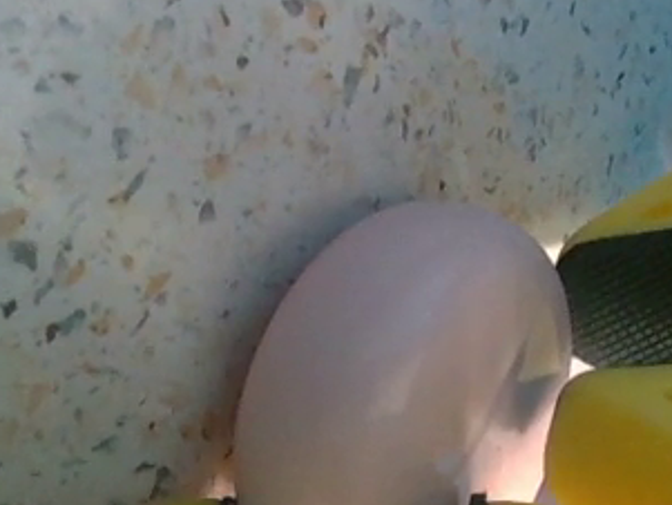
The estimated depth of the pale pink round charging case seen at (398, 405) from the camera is 0.084m.
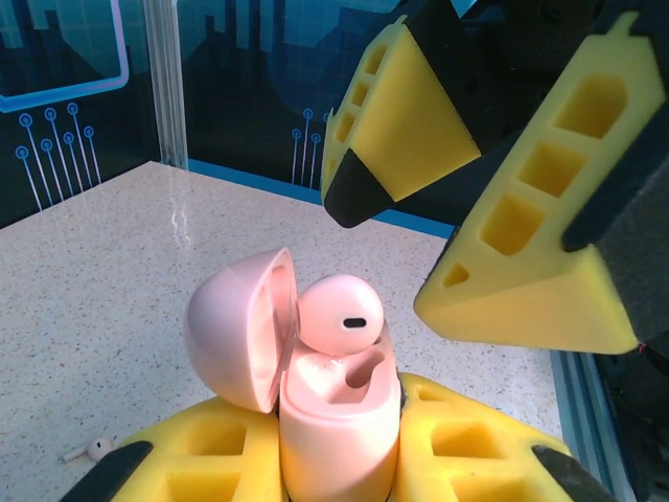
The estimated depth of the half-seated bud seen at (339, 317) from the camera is 0.072m.
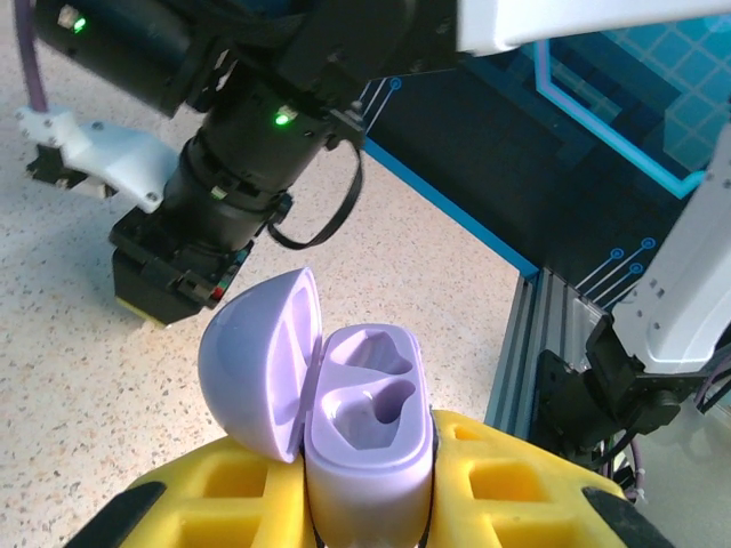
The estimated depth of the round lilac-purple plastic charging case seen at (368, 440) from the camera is 0.072m.
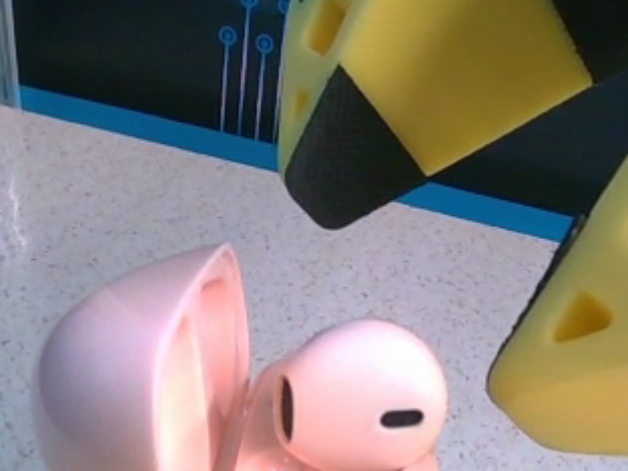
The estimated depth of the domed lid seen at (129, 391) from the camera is 0.065m.
